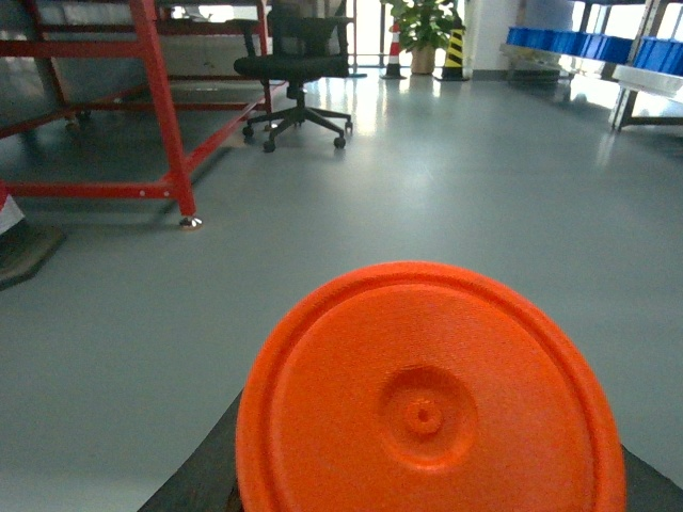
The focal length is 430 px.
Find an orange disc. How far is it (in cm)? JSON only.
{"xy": [413, 388], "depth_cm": 6.5}
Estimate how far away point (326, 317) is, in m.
0.066
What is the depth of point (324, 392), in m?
0.065
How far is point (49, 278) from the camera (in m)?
1.225
